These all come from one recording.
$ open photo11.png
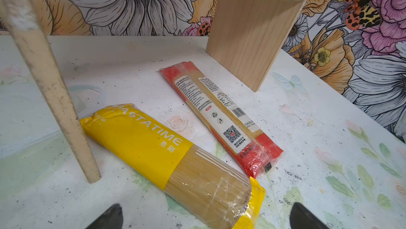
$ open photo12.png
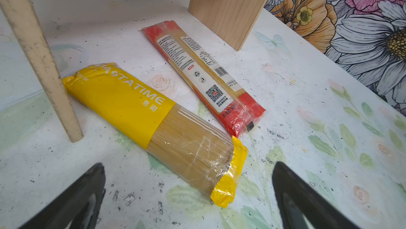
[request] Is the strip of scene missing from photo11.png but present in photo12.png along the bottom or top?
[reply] Bottom
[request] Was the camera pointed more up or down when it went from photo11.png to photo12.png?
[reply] Down
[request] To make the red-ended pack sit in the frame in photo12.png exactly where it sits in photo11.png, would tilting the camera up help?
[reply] Yes
